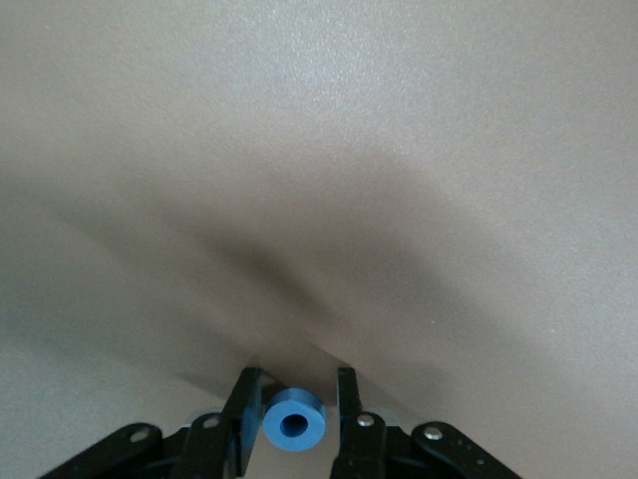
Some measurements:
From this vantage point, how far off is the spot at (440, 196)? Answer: about 13.7 centimetres
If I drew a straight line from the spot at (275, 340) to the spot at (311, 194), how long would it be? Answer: about 5.9 centimetres
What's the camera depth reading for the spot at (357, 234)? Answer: about 14.0 centimetres
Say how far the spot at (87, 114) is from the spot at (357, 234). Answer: about 10.1 centimetres
